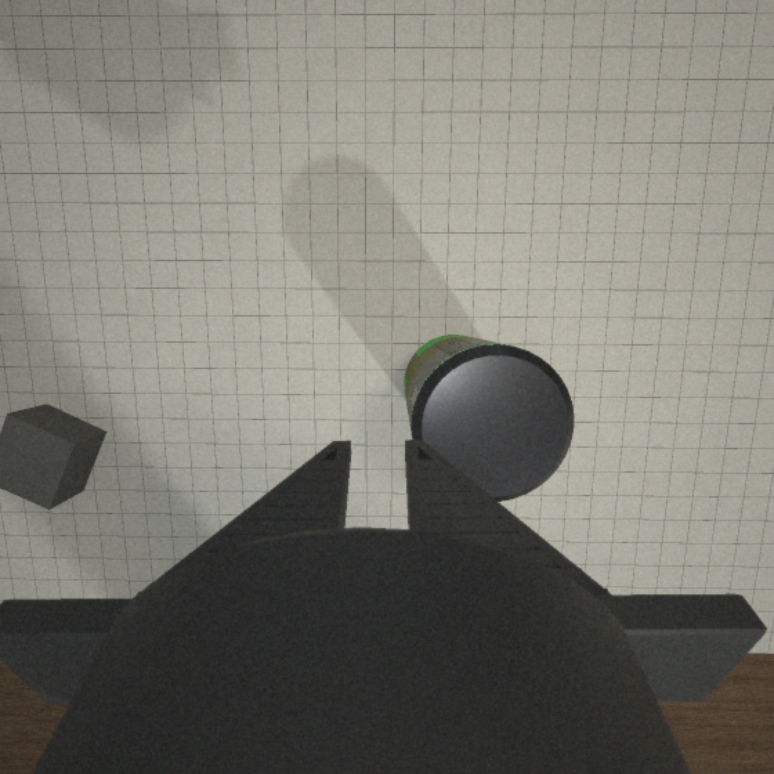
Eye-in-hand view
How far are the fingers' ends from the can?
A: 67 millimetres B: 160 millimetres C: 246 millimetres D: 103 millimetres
A
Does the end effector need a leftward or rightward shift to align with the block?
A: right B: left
B
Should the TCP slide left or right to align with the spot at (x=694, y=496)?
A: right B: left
A
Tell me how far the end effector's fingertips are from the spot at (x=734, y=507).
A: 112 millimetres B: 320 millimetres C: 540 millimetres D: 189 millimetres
B
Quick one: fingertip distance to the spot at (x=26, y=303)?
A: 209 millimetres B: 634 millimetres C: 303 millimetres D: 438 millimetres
C
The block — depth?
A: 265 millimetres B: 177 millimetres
A
